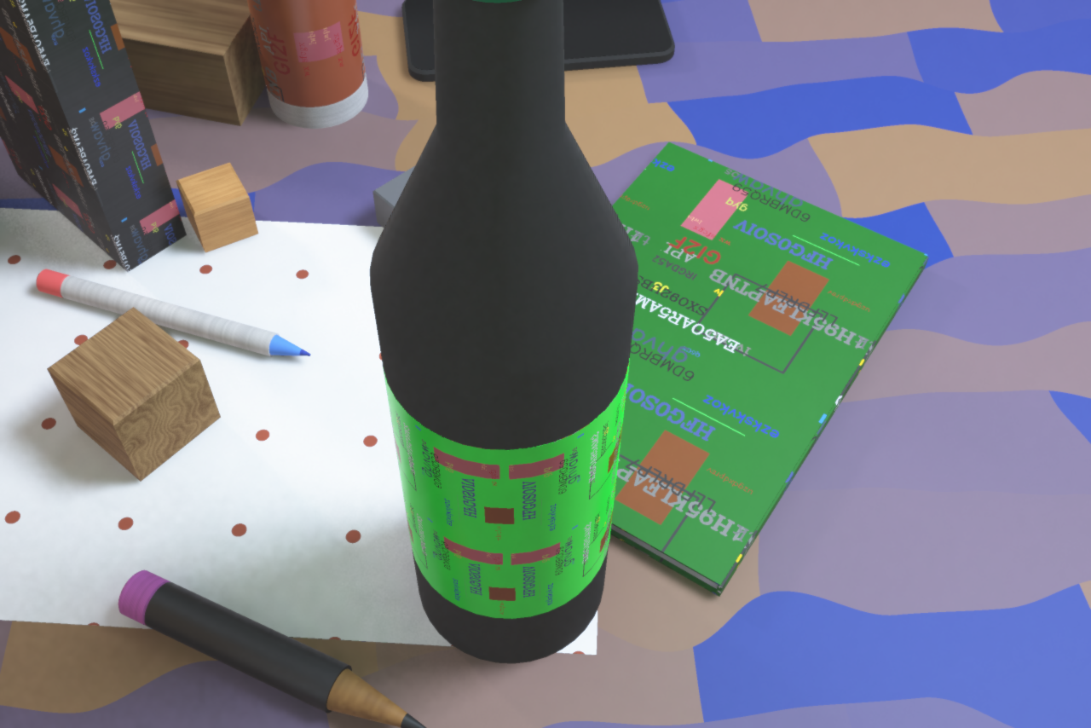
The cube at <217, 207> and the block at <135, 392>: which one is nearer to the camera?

The block

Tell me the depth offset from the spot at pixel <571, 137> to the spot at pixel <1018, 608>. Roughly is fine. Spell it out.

Eighteen centimetres

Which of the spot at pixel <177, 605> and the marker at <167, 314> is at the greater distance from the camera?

The marker at <167, 314>

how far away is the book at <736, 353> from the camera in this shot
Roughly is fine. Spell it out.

Fifty-four centimetres

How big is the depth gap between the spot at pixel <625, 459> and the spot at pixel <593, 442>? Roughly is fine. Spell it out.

Fifteen centimetres

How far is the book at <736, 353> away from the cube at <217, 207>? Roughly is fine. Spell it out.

Twenty-six centimetres

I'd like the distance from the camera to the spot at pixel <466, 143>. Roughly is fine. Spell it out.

Twenty-eight centimetres

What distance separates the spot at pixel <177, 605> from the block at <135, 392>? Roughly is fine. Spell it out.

Nine centimetres

